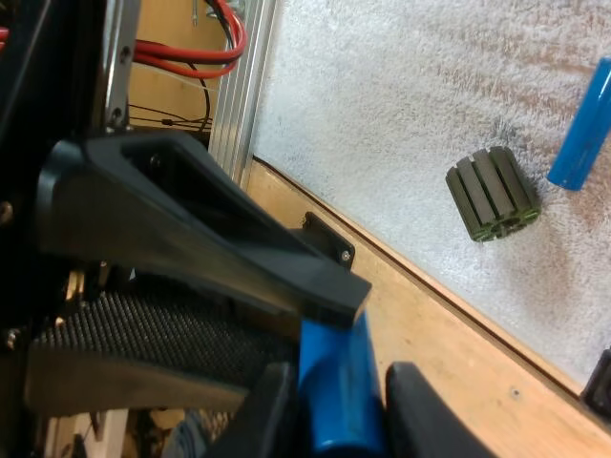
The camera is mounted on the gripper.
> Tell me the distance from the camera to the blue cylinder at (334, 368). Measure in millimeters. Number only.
115
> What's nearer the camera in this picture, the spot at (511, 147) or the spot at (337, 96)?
spot at (511, 147)
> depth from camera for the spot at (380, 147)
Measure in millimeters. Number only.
445
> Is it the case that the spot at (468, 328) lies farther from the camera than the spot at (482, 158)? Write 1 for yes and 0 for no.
1
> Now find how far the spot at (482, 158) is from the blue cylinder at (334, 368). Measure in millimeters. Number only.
240
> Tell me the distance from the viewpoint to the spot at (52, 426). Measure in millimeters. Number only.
169
